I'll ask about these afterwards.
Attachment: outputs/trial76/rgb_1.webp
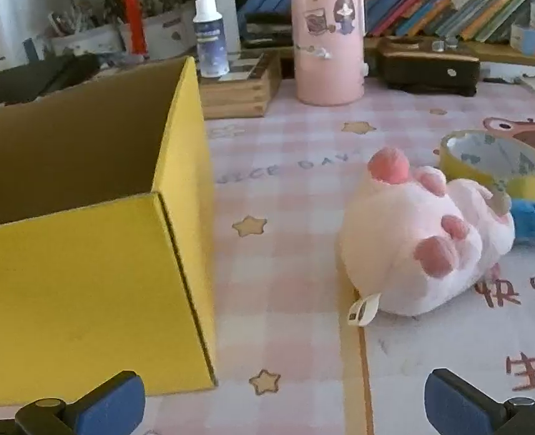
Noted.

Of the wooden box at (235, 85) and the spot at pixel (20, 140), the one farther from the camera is the wooden box at (235, 85).
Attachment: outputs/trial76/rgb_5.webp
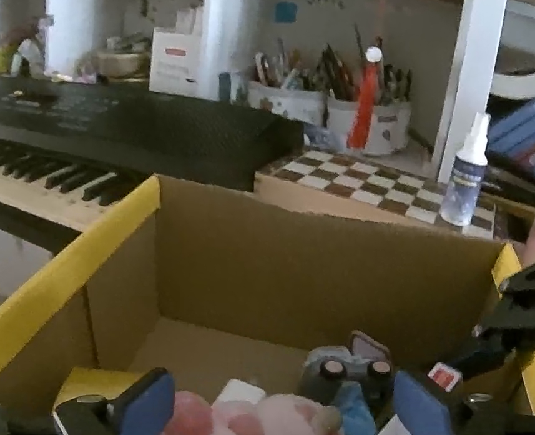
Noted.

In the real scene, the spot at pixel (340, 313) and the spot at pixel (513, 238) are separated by 34.9 centimeters, point to point.
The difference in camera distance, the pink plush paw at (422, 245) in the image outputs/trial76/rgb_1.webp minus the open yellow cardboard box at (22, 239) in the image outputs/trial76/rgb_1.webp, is 4.9 centimeters.
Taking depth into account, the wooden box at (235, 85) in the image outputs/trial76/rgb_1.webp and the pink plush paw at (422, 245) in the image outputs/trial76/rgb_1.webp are 35.7 centimeters apart.
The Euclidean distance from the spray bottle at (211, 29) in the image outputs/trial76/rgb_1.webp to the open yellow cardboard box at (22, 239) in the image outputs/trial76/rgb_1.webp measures 39.6 centimeters.
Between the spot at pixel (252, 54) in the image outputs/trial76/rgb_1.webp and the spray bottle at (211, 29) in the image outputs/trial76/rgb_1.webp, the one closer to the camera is the spray bottle at (211, 29) in the image outputs/trial76/rgb_1.webp.
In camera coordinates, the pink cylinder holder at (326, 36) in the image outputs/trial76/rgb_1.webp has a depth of 49.3 centimeters.
